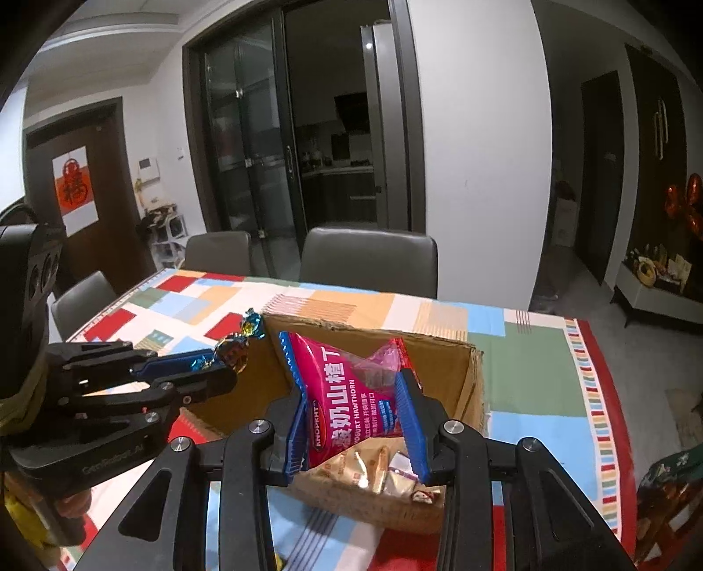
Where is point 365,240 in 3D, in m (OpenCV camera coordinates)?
(0.025, -0.155, 0.665)

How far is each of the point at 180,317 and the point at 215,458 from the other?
0.67 meters

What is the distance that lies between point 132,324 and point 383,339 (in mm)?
756

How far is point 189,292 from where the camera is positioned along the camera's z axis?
28.08 inches

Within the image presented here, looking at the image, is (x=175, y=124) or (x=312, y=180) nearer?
(x=175, y=124)

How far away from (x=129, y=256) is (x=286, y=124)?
5.387 ft

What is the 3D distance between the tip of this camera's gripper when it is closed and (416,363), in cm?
14.0

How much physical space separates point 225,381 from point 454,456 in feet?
0.44

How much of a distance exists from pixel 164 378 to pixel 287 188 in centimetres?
162.3

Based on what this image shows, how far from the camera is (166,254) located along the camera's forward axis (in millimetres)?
1806

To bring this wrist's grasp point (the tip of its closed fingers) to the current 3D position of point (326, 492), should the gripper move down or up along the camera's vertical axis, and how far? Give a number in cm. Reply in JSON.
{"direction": "down", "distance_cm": 9.3}

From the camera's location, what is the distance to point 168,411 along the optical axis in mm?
96

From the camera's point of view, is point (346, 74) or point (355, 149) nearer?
point (346, 74)

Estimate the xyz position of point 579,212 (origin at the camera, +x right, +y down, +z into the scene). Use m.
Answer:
(2.618, -1.049, 2.231)

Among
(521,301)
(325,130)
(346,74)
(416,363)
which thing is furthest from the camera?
(325,130)

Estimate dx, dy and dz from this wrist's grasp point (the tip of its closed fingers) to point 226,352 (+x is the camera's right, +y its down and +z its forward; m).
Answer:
(-0.082, -0.005, 0.025)

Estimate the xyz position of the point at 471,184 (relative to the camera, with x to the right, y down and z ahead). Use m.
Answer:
(0.514, -0.525, 1.045)

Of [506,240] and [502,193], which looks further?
[506,240]

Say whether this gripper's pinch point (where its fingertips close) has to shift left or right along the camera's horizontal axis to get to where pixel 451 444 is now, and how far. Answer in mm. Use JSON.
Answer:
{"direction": "right", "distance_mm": 28}

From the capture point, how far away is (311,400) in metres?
0.10

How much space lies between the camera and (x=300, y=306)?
588 mm

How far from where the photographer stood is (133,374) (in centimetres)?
12.5

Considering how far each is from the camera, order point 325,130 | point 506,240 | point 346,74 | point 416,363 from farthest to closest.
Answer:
1. point 325,130
2. point 346,74
3. point 506,240
4. point 416,363

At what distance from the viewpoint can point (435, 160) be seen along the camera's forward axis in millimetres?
1049

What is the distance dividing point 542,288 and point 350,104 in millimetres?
3035

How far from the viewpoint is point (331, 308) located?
569mm

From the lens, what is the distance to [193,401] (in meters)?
0.12
